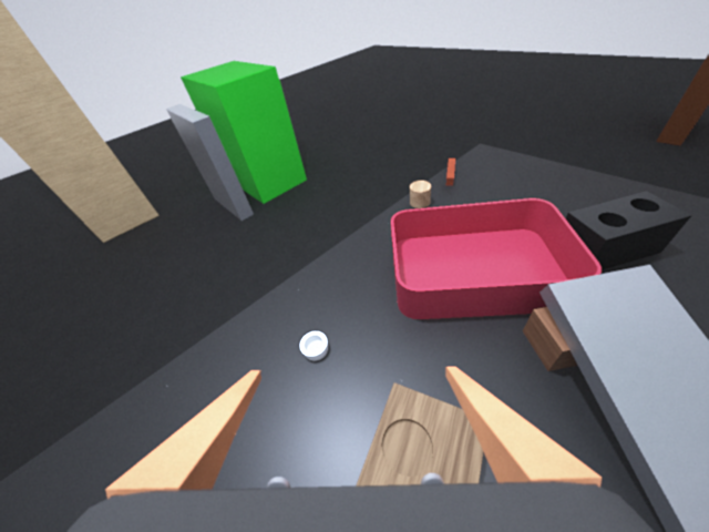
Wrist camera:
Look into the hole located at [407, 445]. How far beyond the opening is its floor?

About 0.6 cm.

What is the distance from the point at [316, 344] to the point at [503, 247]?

About 31.4 cm.

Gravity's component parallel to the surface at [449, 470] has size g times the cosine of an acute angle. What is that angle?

About 90 degrees.

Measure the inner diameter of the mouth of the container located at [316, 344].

About 2.4 cm.

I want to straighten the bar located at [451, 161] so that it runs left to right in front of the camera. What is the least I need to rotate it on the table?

About 75 degrees.

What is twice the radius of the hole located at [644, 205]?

About 3.1 cm.

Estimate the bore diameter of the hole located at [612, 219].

About 3.1 cm.

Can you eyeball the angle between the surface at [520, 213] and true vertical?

About 0 degrees.

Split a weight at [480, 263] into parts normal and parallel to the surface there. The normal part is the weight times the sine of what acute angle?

About 90 degrees.

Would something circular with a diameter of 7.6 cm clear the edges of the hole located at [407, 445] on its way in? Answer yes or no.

No.

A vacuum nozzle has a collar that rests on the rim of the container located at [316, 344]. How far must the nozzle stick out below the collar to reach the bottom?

About 1.3 cm.

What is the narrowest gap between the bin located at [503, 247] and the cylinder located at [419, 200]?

About 8.2 cm.

